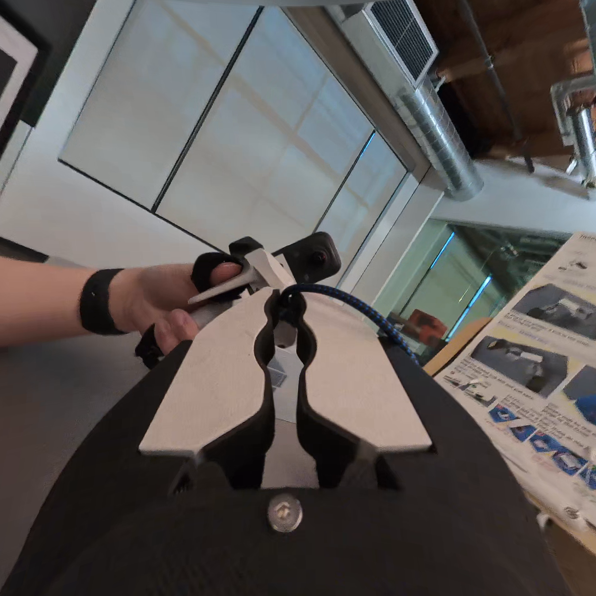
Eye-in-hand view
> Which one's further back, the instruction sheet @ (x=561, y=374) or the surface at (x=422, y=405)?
the instruction sheet @ (x=561, y=374)
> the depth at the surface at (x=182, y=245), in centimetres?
274.1 cm
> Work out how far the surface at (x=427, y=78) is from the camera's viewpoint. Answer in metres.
2.540 m
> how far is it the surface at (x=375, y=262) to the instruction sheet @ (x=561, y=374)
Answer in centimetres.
348.2 cm
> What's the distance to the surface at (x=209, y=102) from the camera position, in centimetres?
254.4 cm
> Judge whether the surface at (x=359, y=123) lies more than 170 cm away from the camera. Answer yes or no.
yes
